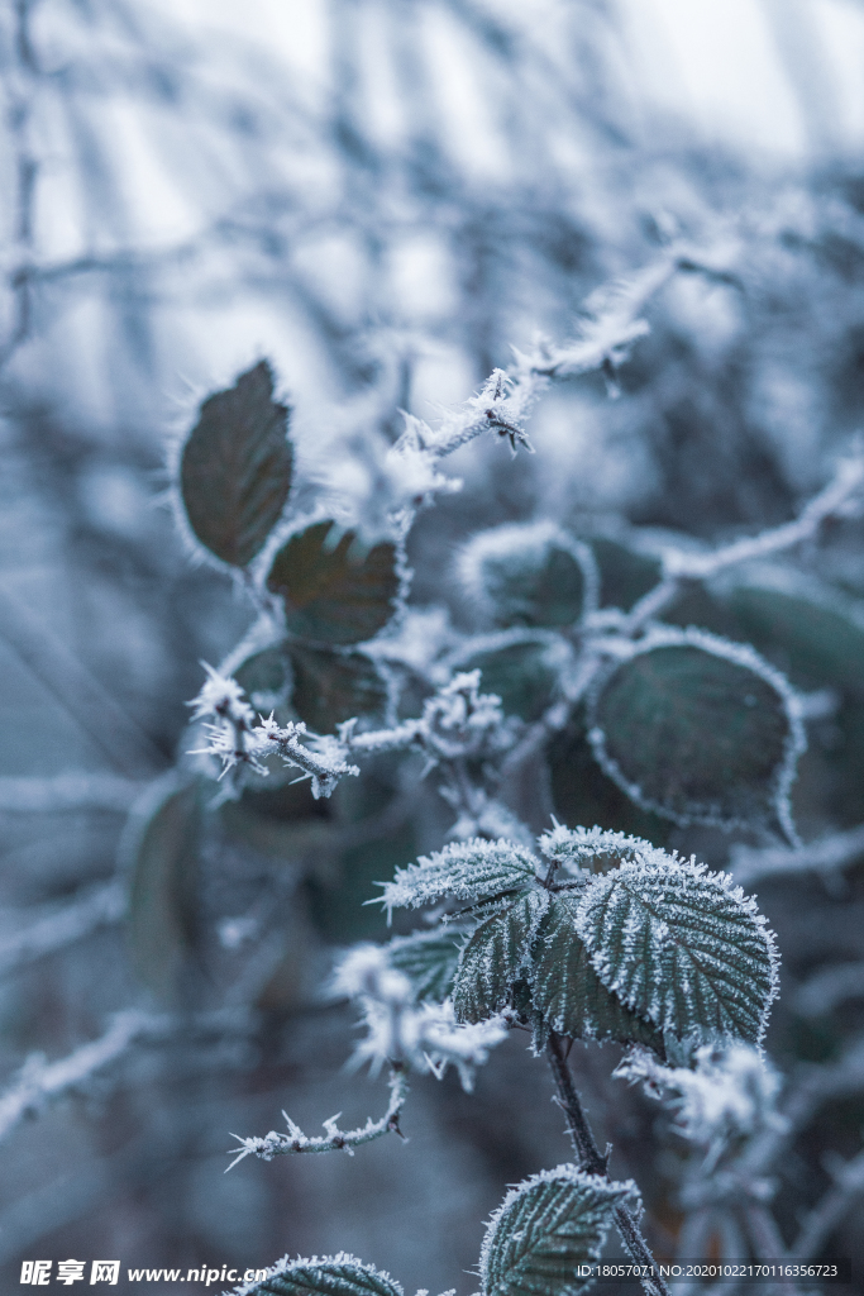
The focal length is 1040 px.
The estimated width of the frosted twig located at (549, 363) is 0.7 cm.
The distance between the lens and the frosted twig located at (549, 363) is 19.7 cm.
In camera coordinates, the thin branch located at (330, 1130) has a depth of 17.9 cm.
Taking depth into account, the thin branch located at (330, 1130) and the frosted twig located at (549, 363) are 14.4 cm apart.
